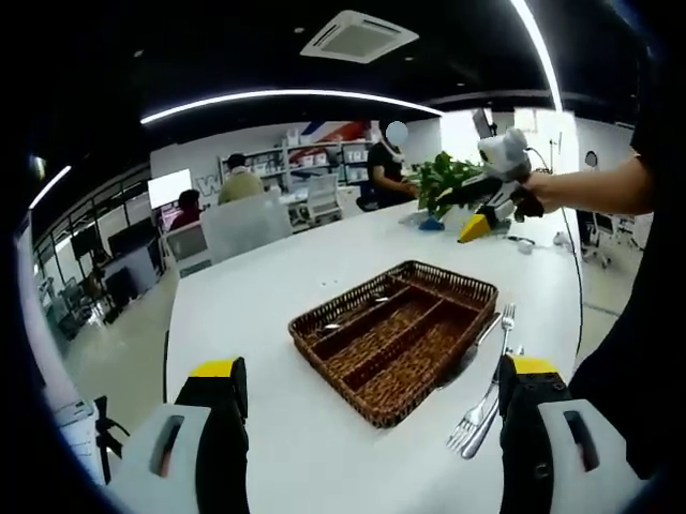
**The white table seen at [268, 311] vs the basket seen at [394, 338]: is the first one nearer the camera? Return a boolean.**
false

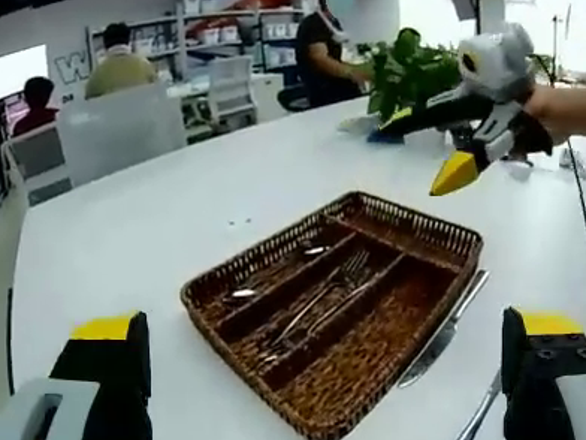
**The spot at pixel [462, 153] vs the brown wicker basket seen at [381, 359]: is the first one nearer the camera? Return a boolean.**
true

